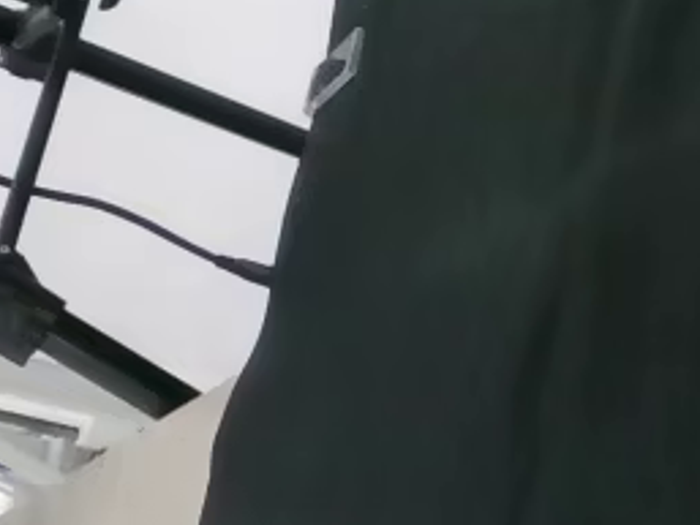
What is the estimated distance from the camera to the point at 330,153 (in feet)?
1.776

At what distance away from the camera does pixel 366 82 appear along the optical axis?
0.525 meters

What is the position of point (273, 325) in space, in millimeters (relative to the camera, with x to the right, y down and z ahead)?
(-25, 20, 540)

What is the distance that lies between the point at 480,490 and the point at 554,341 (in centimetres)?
3.7

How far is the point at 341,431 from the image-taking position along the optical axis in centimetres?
44.9

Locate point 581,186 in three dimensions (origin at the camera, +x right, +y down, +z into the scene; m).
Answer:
(0.049, -0.016, 0.348)

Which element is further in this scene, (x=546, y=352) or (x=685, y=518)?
(x=546, y=352)

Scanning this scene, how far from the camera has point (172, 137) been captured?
2068 millimetres

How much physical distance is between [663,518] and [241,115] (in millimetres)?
762

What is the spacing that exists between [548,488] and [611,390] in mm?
26

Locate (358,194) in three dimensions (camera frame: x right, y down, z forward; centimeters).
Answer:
(0.2, -2.0, 49.9)

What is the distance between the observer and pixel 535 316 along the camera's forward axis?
35.2cm

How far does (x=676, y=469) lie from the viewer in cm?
27.8

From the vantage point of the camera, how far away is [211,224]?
2.046 meters

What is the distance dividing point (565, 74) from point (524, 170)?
24 mm

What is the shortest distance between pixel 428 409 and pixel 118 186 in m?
1.665

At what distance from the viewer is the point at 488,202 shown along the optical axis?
39.7 centimetres

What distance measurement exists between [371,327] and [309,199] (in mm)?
108

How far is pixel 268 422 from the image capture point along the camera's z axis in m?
0.514
